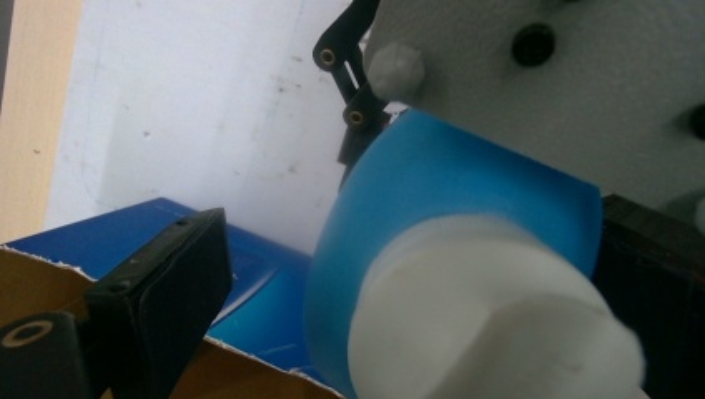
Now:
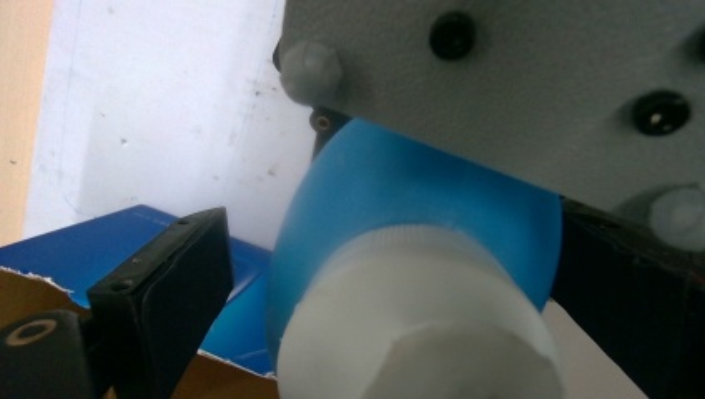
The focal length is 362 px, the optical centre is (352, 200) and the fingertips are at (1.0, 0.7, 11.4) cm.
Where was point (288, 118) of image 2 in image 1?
[311, 116]
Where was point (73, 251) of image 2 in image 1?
[99, 242]
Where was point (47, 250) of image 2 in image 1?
[74, 240]
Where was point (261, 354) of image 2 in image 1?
[288, 350]
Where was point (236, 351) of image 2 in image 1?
[260, 346]
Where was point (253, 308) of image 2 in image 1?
[275, 303]
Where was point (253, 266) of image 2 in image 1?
[272, 262]
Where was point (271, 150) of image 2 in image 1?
[293, 147]
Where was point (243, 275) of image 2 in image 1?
[264, 270]
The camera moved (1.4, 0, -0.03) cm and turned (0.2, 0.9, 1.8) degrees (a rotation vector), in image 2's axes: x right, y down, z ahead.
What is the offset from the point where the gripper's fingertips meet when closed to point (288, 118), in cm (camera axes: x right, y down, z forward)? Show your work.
Same point in image 1: (311, 116)
Lens distortion: small
Without the rotation = (311, 116) rotated by (-0.2, -0.9, -1.8) degrees = (303, 119)
Shift in x = 303 - 288 = 15 px
Pixels from centre = 303 - 352 = -49 px
Depth = (focal length * move right - pixels from centre * move ahead) / shift = (362 * 1.4 - (-49) * (-0.03)) / 15 = (506.8 - 1.47) / 15 = 505.33 / 15 = 33.7 cm
Right of the camera = (x - centre x) * depth / focal length = (288 - 352) * 33.7 / 362 = -6.0 cm
Down from the camera = (y - centre y) * depth / focal length = (118 - 200) * 33.7 / 362 = -7.6 cm
From the fingertips = (right, down, depth) - fingertips = (-6.0, -7.6, 33.7) - (1.0, 0.7, 11.4) = (-7.0, -8.3, 22.3) cm
If I closed now, would that point be between the fingertips? no
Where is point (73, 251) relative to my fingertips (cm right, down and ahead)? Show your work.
Same point in image 1: (99, 242)
Lens distortion: small
Without the rotation = (99, 242) rotated by (-0.2, -0.9, -1.8) degrees = (92, 252)
Shift in x = 92 - 73 = 19 px
Pixels from centre = 92 - 352 = -260 px
Depth = (focal length * move right - pixels from centre * move ahead) / shift = (362 * 1.4 - (-260) * (-0.03)) / 19 = (506.8 - 7.8) / 19 = 499 / 19 = 26.3 cm
Right of the camera: about -20.5 cm
Down from the camera: about 3.8 cm
From the fingertips = (right, down, depth) - fingertips = (-20.5, 3.8, 26.3) - (1.0, 0.7, 11.4) = (-21.5, 3.1, 14.9) cm
If I closed now, would that point be between the fingertips? no
